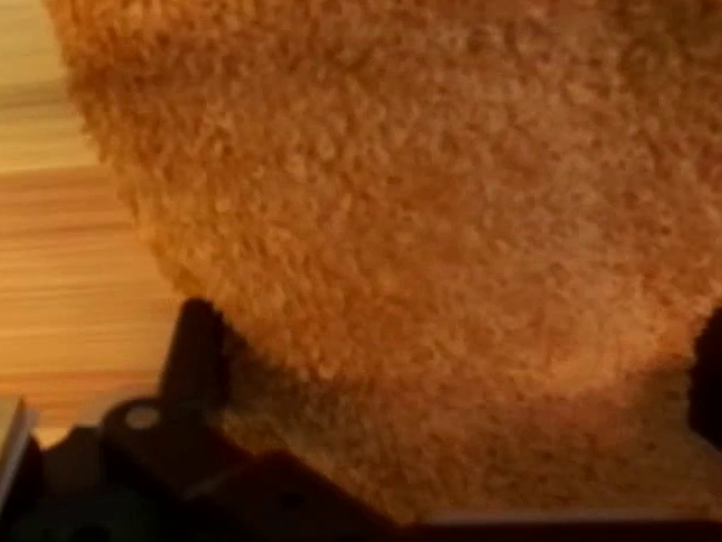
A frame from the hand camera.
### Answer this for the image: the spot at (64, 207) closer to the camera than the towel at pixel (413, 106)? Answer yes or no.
no

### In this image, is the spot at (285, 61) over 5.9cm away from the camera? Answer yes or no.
yes

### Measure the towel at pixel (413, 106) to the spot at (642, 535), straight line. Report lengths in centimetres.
around 7.2cm

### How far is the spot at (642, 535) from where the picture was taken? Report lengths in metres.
around 0.100m

